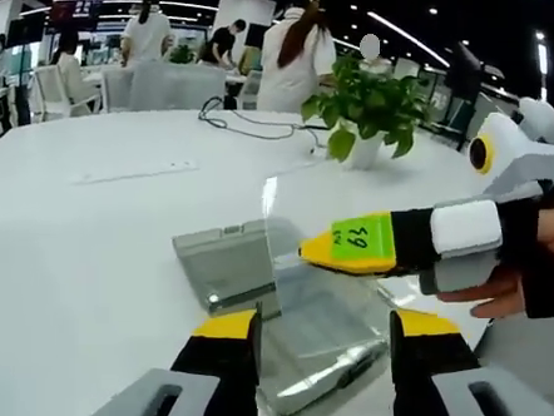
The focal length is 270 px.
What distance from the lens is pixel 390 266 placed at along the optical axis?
0.348 ft

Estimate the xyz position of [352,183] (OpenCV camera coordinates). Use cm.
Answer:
(18.0, -5.8, 61.0)

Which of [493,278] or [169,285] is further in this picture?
[169,285]

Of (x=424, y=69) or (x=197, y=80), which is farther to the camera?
(x=424, y=69)

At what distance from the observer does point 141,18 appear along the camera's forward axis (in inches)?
60.67

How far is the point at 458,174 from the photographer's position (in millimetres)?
921

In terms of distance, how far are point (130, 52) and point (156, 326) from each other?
2.313 meters

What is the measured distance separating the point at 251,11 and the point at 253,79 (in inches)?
121.38

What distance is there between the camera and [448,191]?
705mm

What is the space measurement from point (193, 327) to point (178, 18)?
6.578 meters

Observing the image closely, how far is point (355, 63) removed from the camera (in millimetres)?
632

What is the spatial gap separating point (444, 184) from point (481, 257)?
81.3 centimetres

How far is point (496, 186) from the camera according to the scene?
0.386 ft

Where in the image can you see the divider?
(281, 221)

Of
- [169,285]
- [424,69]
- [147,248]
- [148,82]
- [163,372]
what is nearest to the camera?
[163,372]

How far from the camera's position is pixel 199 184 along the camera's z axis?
486 millimetres

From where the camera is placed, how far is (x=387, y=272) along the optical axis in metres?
0.115

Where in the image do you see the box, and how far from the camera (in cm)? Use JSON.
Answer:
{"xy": [231, 254], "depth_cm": 30.2}

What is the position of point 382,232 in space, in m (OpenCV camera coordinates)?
(0.046, 0.011, 0.109)
